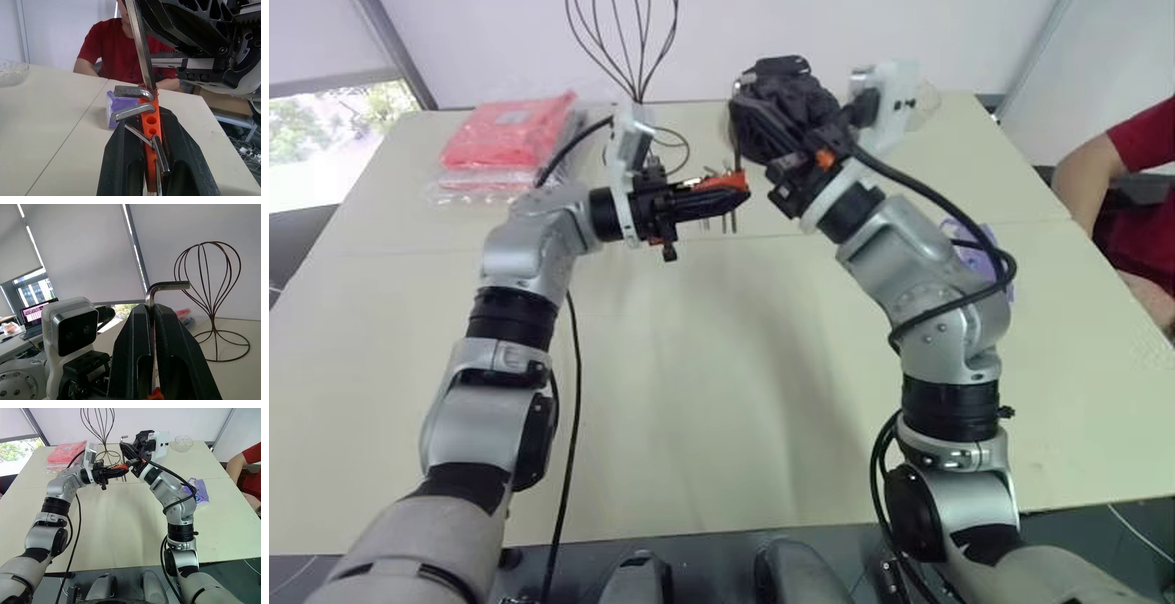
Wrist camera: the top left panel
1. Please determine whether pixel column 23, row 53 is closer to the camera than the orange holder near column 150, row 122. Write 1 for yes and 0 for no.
0
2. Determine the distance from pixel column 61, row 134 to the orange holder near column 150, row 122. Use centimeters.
Approximately 30.2 centimeters.
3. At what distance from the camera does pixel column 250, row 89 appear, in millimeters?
Approximately 121 millimeters.
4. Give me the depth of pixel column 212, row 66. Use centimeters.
Approximately 10.7 centimeters.
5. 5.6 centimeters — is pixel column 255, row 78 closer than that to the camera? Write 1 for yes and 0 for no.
0
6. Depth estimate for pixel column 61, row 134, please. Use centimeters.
Approximately 32.8 centimeters.
